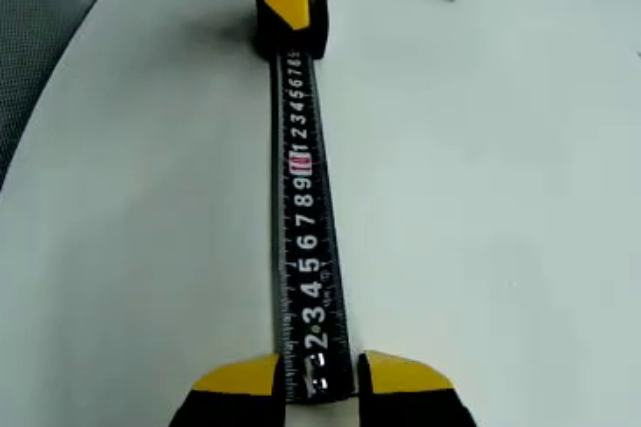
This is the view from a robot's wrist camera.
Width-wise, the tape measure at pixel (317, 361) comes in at 2.4cm.
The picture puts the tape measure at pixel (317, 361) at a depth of 11.4cm.
